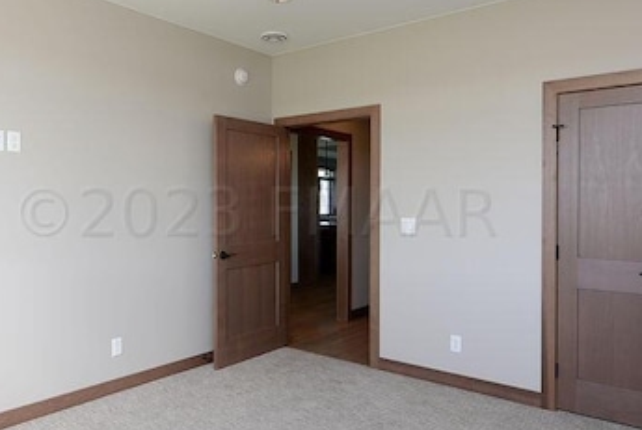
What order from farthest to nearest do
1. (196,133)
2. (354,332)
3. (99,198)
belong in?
(354,332) > (196,133) > (99,198)

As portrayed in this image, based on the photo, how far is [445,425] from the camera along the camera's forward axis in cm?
339

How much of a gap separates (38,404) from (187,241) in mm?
1599

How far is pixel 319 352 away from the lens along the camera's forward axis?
4.88 m

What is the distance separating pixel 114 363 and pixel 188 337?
708 mm

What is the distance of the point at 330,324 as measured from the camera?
5939mm

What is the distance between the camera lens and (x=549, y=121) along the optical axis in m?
3.68

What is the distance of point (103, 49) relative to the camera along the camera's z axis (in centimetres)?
355

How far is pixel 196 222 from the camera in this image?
428 cm

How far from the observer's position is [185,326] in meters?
4.21

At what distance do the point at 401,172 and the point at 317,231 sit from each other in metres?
4.95

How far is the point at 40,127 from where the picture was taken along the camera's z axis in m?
3.17

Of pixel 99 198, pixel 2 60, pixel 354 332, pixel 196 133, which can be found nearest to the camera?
pixel 2 60

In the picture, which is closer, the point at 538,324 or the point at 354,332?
the point at 538,324

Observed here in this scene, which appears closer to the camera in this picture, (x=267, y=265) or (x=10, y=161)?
(x=10, y=161)

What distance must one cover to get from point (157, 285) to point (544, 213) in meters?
2.81

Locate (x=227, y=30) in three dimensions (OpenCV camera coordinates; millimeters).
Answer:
(-787, -1526, 4277)

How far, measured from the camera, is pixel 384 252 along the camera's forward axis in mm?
4401

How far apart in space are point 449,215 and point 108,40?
2808 millimetres

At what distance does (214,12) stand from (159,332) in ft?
8.13

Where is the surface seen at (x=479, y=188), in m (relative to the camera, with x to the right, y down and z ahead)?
(1.11, -0.19, 3.98)

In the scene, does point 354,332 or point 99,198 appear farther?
point 354,332

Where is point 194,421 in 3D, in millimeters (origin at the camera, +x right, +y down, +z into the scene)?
(-808, 1298, 3240)
